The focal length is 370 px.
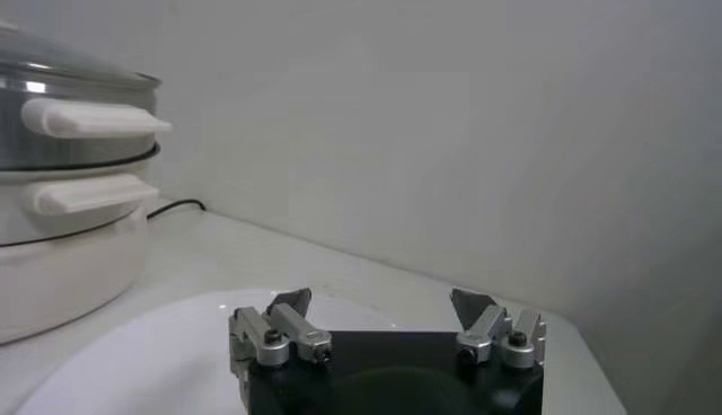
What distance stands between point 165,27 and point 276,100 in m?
0.231

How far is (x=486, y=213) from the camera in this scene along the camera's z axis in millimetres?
555

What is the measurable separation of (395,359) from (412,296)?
15.30 inches

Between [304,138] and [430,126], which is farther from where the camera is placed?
[304,138]

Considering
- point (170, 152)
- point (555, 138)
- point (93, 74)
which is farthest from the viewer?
point (170, 152)

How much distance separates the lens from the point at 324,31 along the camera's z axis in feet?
1.806

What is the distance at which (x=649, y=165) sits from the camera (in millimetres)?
490

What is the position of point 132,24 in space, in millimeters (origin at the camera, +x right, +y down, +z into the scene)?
(-395, -314, 622)

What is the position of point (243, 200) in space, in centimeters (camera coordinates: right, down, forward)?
(-21.4, -1.6, 64.6)

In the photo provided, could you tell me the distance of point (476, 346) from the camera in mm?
145

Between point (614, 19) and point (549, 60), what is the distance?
0.276 ft

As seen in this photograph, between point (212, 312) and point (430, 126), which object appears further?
point (430, 126)

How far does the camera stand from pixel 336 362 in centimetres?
14.2

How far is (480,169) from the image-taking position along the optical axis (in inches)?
21.35

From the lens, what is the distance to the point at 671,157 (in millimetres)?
482

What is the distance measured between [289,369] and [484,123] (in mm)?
473

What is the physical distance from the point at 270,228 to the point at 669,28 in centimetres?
62.9

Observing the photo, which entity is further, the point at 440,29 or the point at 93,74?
the point at 440,29

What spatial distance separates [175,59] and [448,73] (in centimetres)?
45.2

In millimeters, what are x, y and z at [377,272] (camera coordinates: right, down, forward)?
(19, 98, 573)

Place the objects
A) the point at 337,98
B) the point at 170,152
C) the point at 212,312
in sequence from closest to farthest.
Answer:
1. the point at 212,312
2. the point at 337,98
3. the point at 170,152

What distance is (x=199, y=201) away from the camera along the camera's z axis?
66.5 cm

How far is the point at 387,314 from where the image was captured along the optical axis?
0.465 meters
